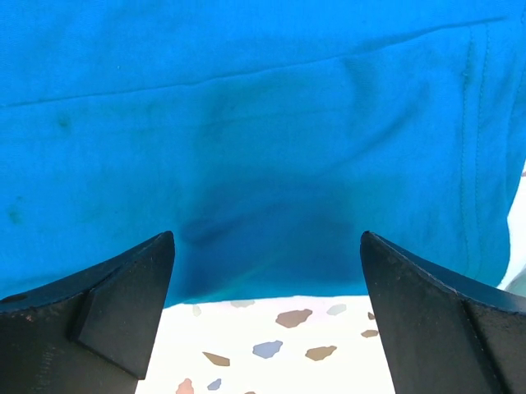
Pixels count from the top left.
jaw tips to the cloth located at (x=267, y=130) forward along the gripper's axis:
40 mm
